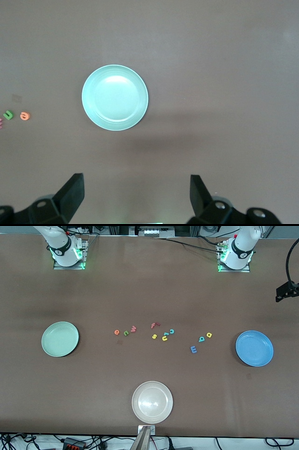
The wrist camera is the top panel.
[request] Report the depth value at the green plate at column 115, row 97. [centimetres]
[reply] The range from the camera to the green plate at column 115, row 97 is 56.0 cm.
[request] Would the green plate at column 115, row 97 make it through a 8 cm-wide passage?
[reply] Nope
